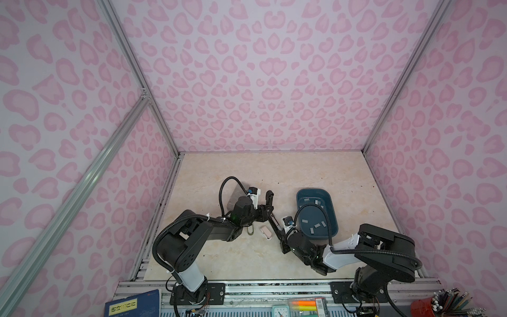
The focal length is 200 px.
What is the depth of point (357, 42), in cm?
82.4
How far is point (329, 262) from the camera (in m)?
0.62
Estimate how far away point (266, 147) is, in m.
1.25
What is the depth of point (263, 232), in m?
0.88
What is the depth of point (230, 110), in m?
1.05
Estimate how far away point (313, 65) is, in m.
0.89
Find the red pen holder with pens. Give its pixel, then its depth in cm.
(452, 299), 62.3 cm
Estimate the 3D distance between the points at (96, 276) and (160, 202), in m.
0.43
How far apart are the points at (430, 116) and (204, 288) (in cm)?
108.5
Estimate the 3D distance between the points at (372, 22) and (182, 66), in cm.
80.1
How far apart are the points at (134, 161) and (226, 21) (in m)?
0.70
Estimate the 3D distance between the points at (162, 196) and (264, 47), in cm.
90.4
